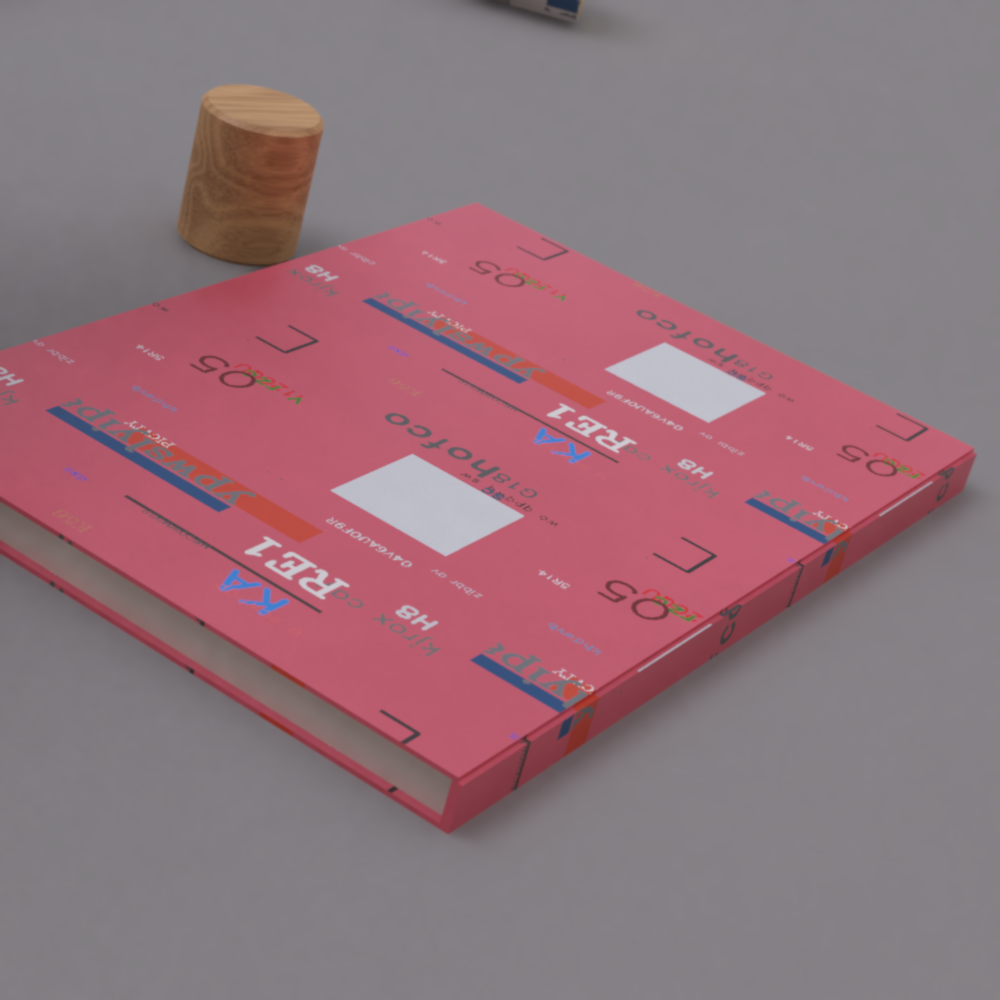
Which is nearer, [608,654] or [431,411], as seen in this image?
[608,654]

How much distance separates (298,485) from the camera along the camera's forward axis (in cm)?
45.1

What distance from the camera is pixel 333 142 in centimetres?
64.0

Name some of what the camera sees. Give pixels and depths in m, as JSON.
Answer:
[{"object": "cylinder", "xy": [249, 175], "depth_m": 0.545}]

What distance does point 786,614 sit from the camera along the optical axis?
47.6 cm

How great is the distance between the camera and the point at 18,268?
527 millimetres

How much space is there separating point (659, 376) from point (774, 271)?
114 millimetres

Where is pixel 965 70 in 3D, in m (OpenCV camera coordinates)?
(0.162, -0.149, 0.853)

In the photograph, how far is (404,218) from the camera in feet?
1.988

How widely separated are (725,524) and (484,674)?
0.088 m

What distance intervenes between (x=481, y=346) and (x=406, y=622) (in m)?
0.120

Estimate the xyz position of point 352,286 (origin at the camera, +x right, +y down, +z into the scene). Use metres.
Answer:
(-0.032, -0.047, 0.535)

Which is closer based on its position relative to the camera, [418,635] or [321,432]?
[418,635]

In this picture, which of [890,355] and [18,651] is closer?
[18,651]

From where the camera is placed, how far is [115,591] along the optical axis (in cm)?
41.5

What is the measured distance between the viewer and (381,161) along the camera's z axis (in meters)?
0.636

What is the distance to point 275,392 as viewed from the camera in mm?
481
